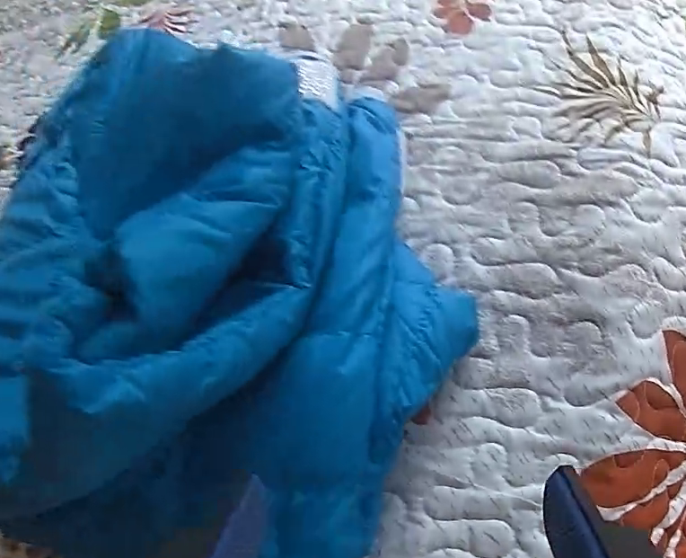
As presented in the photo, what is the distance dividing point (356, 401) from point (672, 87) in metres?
0.287

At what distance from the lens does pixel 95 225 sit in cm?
23.5

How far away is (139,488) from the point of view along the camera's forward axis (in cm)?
21.8

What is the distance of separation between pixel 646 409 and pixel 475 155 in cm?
16.6

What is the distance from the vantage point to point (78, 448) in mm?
170

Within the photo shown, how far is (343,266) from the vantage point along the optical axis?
0.757ft

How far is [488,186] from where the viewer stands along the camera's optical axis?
0.955 feet

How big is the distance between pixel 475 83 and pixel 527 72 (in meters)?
0.035

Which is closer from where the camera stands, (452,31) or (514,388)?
(514,388)

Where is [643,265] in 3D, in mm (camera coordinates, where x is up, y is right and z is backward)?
(10, 151, -249)

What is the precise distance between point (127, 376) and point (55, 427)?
1.29 inches

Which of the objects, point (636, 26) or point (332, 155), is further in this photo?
point (636, 26)

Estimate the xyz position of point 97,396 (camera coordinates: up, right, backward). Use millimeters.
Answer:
(-36, -80, -163)

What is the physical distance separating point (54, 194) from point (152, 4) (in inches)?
12.94

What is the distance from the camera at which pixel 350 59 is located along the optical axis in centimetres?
36.1

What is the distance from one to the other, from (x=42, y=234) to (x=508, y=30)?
313 millimetres

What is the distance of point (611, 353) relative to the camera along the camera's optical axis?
23.6cm

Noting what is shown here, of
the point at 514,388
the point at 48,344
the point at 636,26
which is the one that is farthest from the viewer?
the point at 636,26

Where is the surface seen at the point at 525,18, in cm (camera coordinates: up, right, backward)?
(18.8, 12.3, -34.5)

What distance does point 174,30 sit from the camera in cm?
43.8

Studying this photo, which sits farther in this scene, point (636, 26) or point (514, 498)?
point (636, 26)

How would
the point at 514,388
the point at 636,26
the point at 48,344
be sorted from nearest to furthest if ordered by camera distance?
1. the point at 48,344
2. the point at 514,388
3. the point at 636,26

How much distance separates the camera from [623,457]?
222mm
